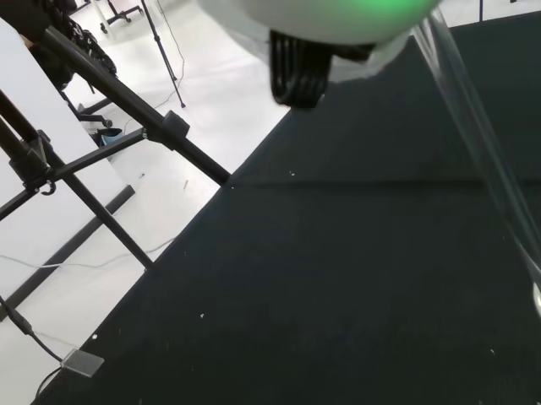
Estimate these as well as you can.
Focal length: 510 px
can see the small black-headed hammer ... 0
